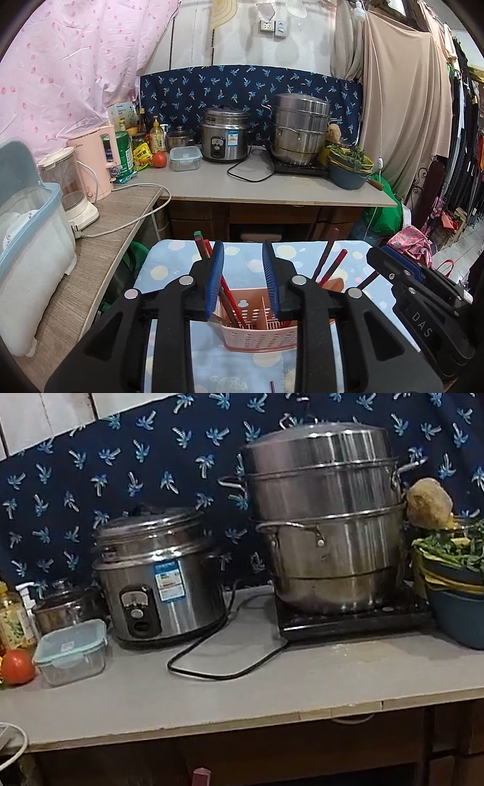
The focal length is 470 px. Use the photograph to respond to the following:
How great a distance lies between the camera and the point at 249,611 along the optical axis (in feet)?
3.496

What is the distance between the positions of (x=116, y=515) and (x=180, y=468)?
207mm

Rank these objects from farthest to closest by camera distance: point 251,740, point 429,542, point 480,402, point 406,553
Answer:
point 480,402 > point 406,553 > point 429,542 > point 251,740

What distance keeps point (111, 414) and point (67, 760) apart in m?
0.905

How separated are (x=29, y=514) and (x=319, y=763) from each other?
955 mm

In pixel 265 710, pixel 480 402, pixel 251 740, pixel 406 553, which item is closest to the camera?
pixel 265 710

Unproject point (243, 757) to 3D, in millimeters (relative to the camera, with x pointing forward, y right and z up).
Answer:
(738, 6, -275)

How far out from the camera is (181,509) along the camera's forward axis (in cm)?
96.9

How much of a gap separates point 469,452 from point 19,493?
1.123 meters

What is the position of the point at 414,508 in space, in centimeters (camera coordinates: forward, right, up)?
(88.9, 34.5, 17.6)

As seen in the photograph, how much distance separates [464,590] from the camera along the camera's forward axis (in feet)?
2.206

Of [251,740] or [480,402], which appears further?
[480,402]

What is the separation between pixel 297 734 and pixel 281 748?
36mm

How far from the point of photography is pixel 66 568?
1225 mm

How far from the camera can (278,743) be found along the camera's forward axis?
0.727 metres

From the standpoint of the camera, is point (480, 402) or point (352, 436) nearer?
point (352, 436)

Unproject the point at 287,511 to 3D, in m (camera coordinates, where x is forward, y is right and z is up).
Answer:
(0.795, 0.079, 0.136)

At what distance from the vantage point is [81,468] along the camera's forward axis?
112.2 cm

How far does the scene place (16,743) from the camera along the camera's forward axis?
641mm

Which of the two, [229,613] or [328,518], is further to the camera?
[229,613]

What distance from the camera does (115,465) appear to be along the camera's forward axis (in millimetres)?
1119

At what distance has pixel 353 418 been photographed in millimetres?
1070

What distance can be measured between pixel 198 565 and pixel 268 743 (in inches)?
15.07
